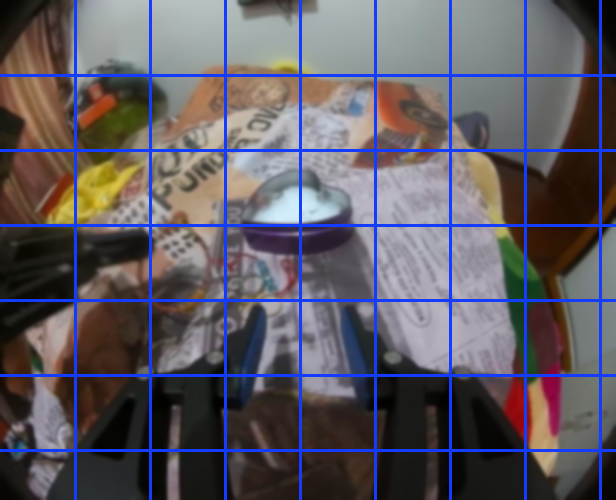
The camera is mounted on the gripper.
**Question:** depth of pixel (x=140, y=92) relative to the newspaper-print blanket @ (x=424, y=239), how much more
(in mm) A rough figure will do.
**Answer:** About 832 millimeters

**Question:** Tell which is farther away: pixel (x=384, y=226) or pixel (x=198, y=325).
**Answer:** Pixel (x=384, y=226)

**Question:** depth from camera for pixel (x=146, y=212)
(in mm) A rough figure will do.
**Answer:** About 221 millimeters

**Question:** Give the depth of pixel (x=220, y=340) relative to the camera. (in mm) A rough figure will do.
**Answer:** About 157 millimeters

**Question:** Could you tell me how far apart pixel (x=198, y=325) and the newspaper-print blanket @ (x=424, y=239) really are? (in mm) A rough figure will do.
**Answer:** About 214 millimeters

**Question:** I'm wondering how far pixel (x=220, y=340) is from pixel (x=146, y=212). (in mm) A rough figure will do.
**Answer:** About 169 millimeters

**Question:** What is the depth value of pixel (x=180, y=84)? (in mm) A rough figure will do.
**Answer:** About 1148 millimeters

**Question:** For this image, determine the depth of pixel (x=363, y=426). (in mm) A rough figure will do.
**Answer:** About 111 millimeters

